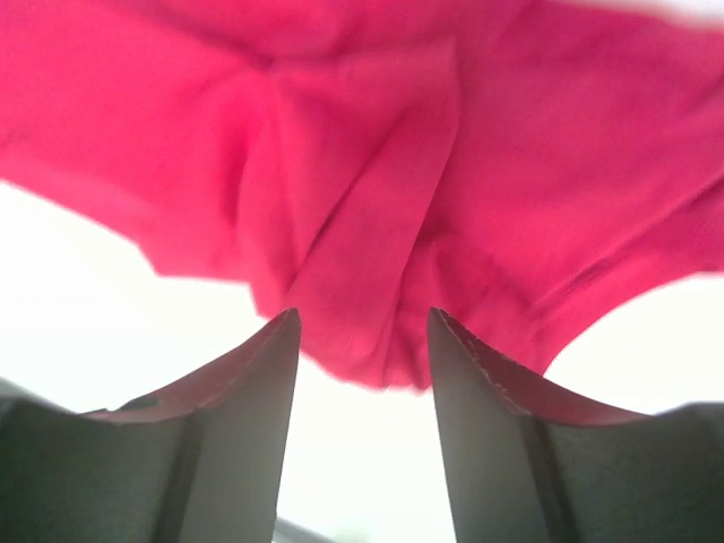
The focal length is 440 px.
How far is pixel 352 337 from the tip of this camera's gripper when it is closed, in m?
0.09

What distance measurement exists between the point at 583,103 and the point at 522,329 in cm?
11.0

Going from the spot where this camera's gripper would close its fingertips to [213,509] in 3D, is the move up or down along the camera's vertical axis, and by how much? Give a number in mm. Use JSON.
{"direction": "down", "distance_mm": 20}

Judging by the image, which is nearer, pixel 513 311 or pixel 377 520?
pixel 513 311

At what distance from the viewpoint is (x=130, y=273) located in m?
0.28

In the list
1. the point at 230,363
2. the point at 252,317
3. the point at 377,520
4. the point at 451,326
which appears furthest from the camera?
the point at 377,520

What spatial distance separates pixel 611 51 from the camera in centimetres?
17.7

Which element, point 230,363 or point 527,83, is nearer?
point 230,363

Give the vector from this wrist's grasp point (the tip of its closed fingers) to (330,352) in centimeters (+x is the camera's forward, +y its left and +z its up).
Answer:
(9.6, 1.7, -2.4)

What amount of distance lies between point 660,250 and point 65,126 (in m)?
0.31

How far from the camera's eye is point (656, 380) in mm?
248

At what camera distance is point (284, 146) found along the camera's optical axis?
207 mm

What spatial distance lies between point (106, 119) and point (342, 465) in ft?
0.88

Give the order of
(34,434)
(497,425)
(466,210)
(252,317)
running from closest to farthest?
(34,434), (497,425), (466,210), (252,317)

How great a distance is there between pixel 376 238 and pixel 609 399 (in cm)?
17.0

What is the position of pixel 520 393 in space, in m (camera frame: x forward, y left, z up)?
(0.082, -0.029, -0.022)

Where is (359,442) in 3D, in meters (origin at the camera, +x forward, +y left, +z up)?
(0.311, 0.003, -0.117)

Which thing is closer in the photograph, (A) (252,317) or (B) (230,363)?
(B) (230,363)

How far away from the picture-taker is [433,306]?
9.21 inches

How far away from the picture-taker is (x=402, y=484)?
0.32 m

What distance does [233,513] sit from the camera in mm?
81

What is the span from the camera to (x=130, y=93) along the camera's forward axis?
0.22 metres

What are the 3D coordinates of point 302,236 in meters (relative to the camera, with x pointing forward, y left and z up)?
(0.219, 0.030, 0.020)

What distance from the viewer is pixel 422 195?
214 mm

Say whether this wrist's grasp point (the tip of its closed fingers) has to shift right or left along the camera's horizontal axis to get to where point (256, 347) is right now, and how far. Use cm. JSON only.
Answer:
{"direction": "left", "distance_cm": 2.5}

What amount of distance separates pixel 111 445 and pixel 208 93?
0.647 ft

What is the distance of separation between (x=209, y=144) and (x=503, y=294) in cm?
16.6
